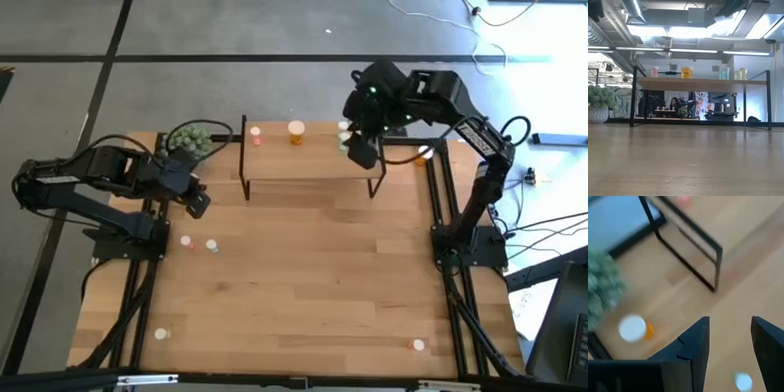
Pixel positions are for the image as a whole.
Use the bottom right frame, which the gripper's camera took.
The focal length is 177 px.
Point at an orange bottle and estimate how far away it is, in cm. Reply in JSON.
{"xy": [634, 329], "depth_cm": 30.5}
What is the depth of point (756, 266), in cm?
42.2
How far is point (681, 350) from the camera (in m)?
0.064
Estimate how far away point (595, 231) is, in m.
0.455
